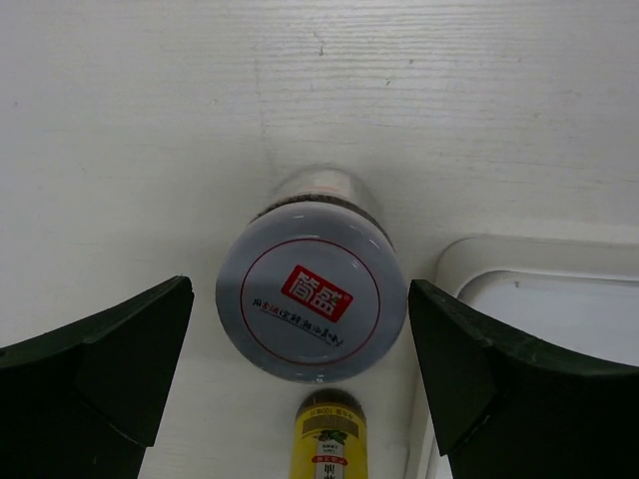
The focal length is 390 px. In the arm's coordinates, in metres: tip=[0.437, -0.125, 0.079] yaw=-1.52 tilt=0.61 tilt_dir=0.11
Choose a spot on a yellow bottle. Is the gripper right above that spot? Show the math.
Yellow bottle: pixel (328, 438)
Spot straight below the gripper: (297, 287)
Offset right in the image ≈ 0.013 m
Offset up in the image ≈ -0.100 m
Image right, in the arm's axes = (cos(yaw), sin(yaw)) = (cos(-1.52), sin(-1.52)) = (0.051, -0.999)
Image up, in the arm's axes = (-sin(yaw), cos(yaw)) = (0.999, 0.051)
Move = offset right × image right + offset up × image up = 0.013 × (0.051, -0.999) + (-0.100) × (0.999, 0.051) = (-0.099, -0.018) m
Goal = tip + move = (0.437, -0.125) + (-0.099, -0.018) = (0.338, -0.143) m
Length of the move = √((-0.099)² + (-0.018)²) = 0.101 m
Lined up (within 0.02 m)? 0.101 ≥ 0.02, so no
